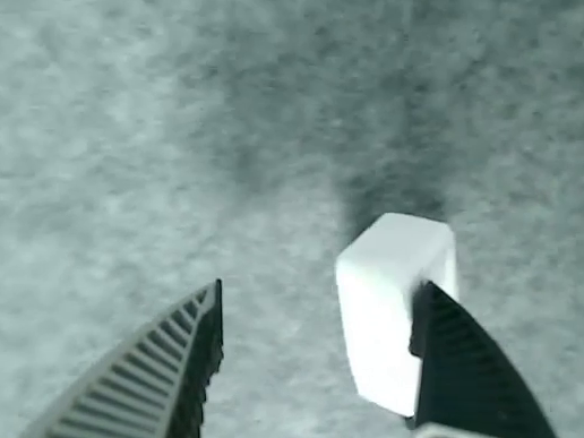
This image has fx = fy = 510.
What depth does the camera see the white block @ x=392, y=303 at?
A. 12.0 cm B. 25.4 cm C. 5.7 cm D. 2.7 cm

A.

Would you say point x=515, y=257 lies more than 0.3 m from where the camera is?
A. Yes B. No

B.

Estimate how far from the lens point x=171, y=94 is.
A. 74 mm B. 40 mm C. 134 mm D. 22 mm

C.

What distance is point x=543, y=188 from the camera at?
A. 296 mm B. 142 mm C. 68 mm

B.

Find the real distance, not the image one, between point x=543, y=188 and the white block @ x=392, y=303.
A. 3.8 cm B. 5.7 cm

B.

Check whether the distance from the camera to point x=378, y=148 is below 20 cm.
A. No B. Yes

B.

